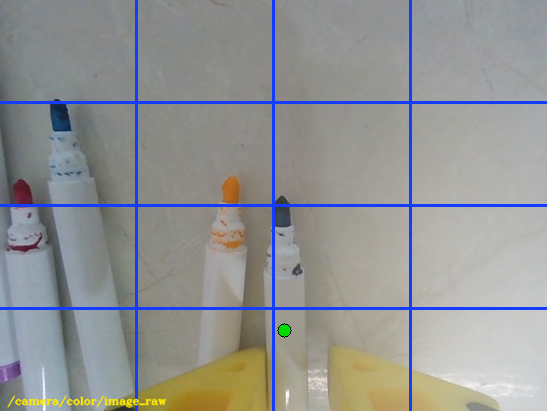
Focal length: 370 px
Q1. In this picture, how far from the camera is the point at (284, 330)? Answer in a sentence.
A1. The point at (284, 330) sits about 82mm away.

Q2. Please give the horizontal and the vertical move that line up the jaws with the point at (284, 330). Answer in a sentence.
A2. Go 3mm left and 16mm up.

